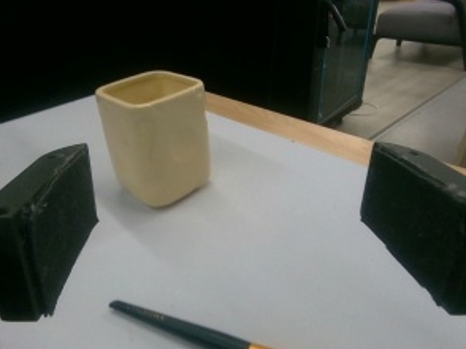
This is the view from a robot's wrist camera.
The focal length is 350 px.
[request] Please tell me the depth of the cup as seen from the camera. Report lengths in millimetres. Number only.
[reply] 282
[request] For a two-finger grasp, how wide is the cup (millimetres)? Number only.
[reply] 99
